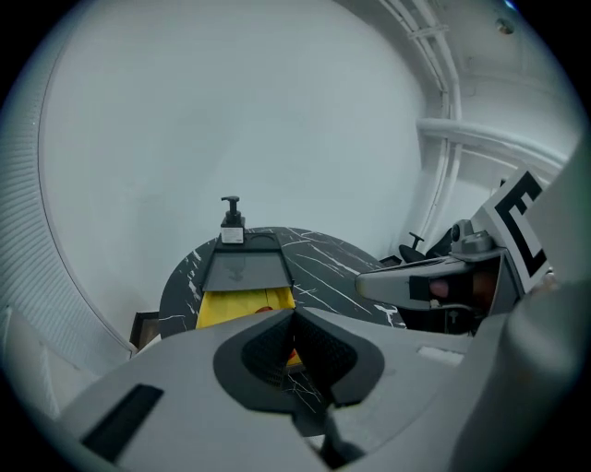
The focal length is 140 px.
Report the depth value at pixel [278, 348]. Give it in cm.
7.6 centimetres
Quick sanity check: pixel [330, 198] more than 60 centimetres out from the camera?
Yes
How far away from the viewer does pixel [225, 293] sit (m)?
0.313 metres
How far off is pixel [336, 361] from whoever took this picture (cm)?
5.6 centimetres
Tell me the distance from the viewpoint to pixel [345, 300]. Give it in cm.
36.1 centimetres
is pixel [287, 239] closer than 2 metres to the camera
Yes
